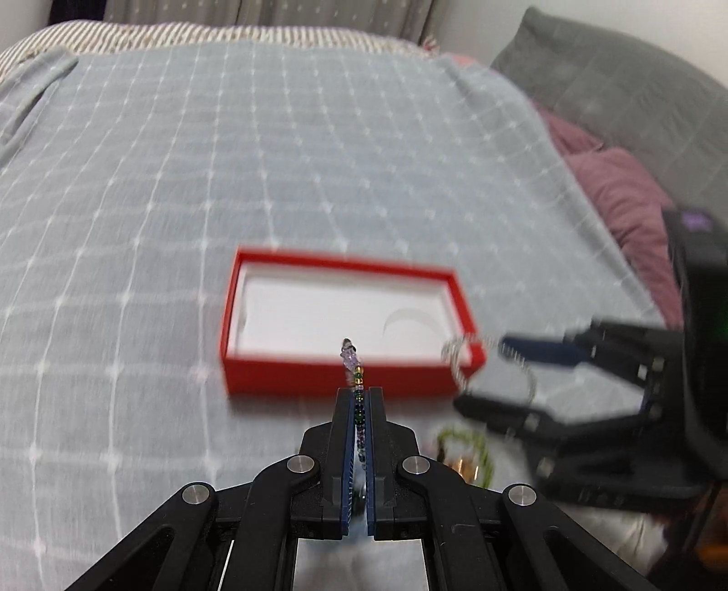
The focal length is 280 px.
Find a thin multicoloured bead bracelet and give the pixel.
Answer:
[352,361]

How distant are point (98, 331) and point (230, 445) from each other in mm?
147

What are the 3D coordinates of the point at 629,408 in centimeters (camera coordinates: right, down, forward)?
(32.1, 12.5, 29.3)

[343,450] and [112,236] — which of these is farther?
[112,236]

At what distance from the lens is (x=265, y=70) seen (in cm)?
59.9

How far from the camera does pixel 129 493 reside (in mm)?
146

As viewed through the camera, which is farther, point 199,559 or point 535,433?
point 535,433

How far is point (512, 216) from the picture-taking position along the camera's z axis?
508 millimetres

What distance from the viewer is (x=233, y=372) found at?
0.19 metres

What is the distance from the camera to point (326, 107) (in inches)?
23.70

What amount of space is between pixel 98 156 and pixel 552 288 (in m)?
0.71

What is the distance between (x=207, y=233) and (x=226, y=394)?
6.97 inches

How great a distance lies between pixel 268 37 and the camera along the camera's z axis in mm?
631

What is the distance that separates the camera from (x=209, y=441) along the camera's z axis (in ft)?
0.62

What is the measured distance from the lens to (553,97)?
94.9 centimetres

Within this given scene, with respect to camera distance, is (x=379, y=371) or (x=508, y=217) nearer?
(x=379, y=371)

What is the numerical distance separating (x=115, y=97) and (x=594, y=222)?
1040 mm

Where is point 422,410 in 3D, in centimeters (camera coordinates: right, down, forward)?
(4.5, 8.2, 24.8)
